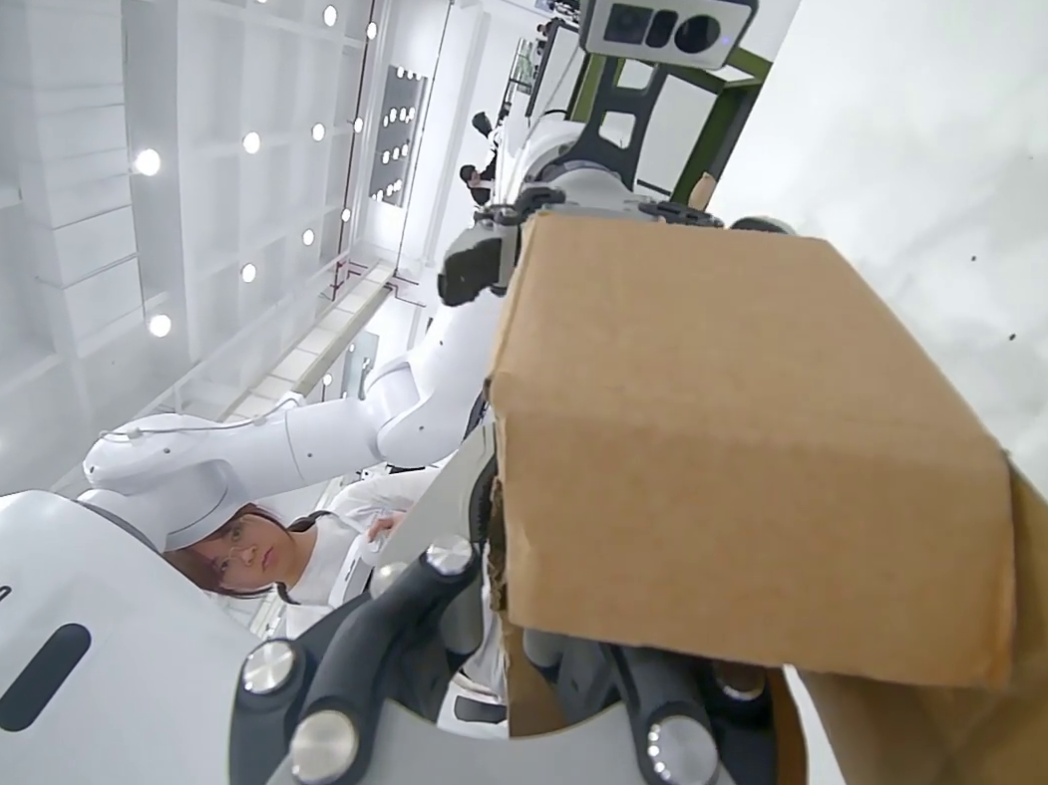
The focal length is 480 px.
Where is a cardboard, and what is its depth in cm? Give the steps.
Position in the image: (735, 461)
Opposite edges: (498, 421), (1007, 477)
Size in the image = √((1007 − 498)² + (477 − 421)²) = 512 px
Real size ≈ 6.7 cm
Depth = focal length × real size ÷ size in the image = 480 × 6.7 ÷ 512 = 6.3 cm
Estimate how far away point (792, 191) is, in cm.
39.2
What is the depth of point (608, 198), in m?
0.224
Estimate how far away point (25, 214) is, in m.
3.162
